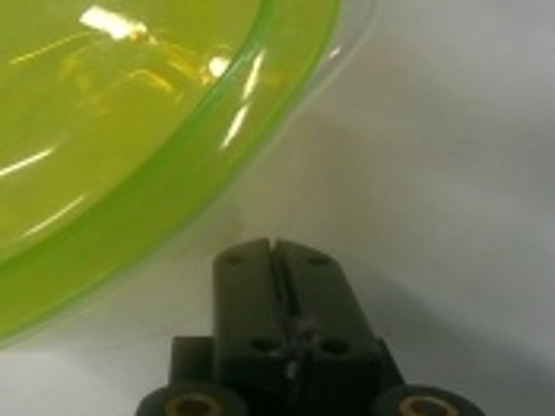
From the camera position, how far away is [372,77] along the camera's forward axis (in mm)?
137

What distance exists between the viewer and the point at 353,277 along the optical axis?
0.122 metres

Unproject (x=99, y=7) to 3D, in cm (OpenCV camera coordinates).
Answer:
(-3.9, -4.3, 14.9)

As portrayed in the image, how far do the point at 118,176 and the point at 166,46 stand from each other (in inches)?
1.15

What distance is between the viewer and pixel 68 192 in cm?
12.6

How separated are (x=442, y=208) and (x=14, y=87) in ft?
0.303

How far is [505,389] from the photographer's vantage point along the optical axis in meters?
0.111

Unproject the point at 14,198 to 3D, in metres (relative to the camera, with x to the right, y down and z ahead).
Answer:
(-0.051, -0.002, 0.130)

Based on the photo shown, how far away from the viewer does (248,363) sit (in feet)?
0.249

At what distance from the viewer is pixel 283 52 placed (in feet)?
0.400

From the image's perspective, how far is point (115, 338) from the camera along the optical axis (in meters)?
0.111

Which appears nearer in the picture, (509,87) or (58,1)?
(509,87)

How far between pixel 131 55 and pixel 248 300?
0.231 ft

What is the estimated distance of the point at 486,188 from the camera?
0.124 m

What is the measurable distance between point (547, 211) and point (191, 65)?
0.220 ft

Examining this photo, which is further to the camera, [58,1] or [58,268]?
[58,1]

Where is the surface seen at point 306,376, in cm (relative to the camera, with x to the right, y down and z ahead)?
(0.3, 1.9, 7.5)

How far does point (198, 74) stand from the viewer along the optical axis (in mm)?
128

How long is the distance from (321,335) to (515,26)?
8.3 cm

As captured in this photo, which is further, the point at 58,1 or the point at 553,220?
the point at 58,1

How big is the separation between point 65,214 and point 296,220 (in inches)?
1.67
